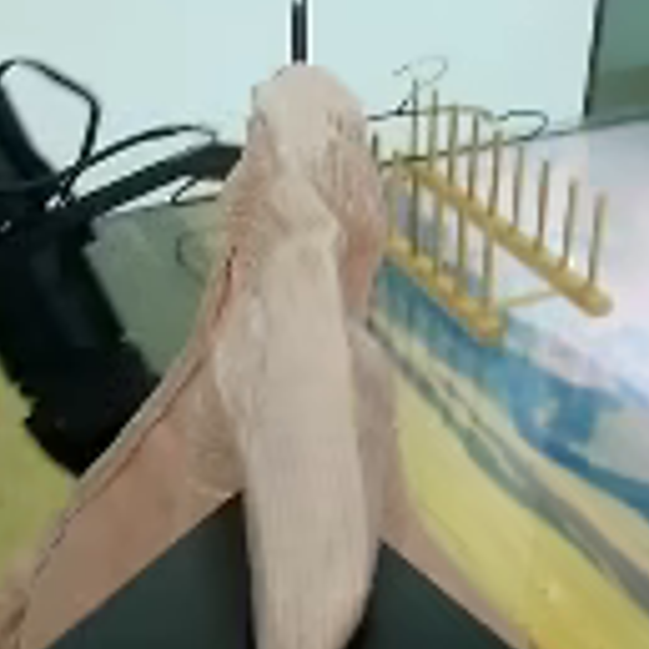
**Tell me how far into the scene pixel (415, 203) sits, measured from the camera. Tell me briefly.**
The camera is 1191 mm from pixel (415, 203).

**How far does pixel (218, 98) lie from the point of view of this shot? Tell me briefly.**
I'd say 1206 mm.

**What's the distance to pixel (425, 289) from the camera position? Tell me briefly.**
Maybe 1050 mm.

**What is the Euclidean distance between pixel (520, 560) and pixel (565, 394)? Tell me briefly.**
My estimate is 205 mm.

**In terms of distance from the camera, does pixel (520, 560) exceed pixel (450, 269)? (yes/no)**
No

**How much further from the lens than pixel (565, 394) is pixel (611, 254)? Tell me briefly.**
Pixel (611, 254) is 222 mm farther back.

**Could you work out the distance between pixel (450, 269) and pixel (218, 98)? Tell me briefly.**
That's roughly 322 mm.

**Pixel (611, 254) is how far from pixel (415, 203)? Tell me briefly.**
Just about 201 mm.

